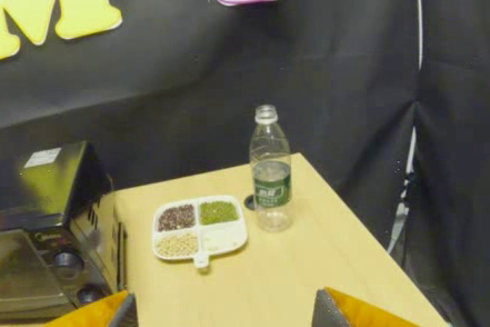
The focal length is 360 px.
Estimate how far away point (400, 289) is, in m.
0.401
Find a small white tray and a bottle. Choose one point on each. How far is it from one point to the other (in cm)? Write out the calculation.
Small white tray: at (219, 236), depth ≈ 55.6 cm
Bottle: at (268, 138), depth ≈ 49.5 cm
Offset across the image ≈ 18.4 cm
Depth offset = 55.6 - 49.5 = 6.1 cm
Total distance = √(offset across the image² + depth offset²) = √(18.4² + 6.1²) = 19.4 cm
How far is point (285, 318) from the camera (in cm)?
40.1
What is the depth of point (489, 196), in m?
0.600
